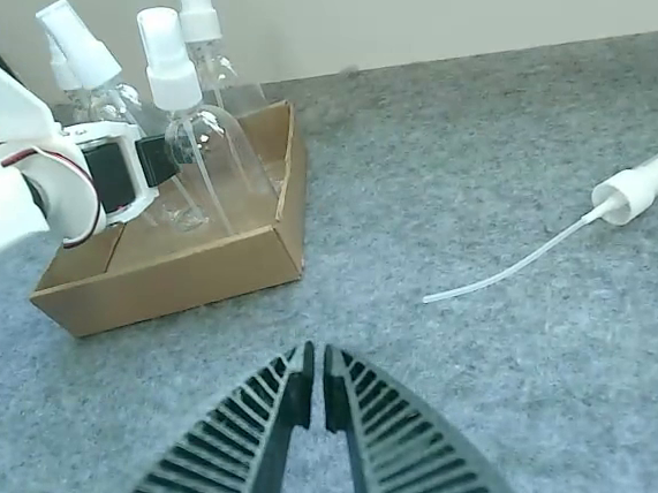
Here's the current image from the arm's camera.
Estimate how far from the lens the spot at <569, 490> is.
It's 17.4 cm away.
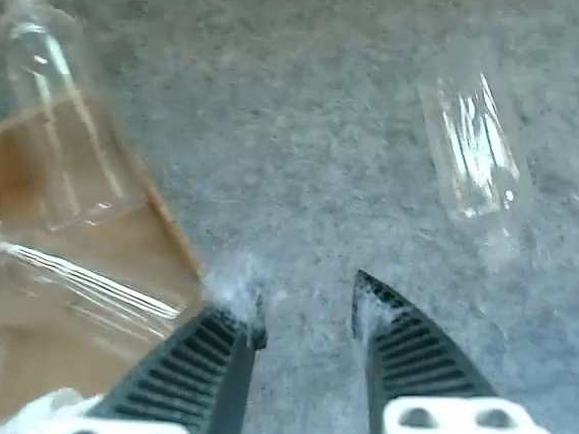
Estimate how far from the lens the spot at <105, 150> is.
It's 24.7 cm away.
